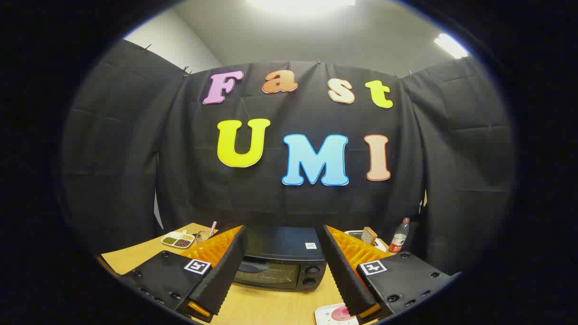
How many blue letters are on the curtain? Just one.
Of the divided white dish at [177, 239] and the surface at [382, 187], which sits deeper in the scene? surface at [382, 187]
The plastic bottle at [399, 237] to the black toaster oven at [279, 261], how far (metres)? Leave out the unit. 0.522
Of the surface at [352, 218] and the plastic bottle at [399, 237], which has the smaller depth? plastic bottle at [399, 237]
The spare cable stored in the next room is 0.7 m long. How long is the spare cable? The spare cable is 0.7 m long.
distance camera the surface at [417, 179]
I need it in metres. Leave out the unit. 0.696
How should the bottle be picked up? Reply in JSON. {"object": "bottle", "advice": "Grip it gently around the body and keep it upright."}
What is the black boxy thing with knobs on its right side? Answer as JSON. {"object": "toaster oven"}
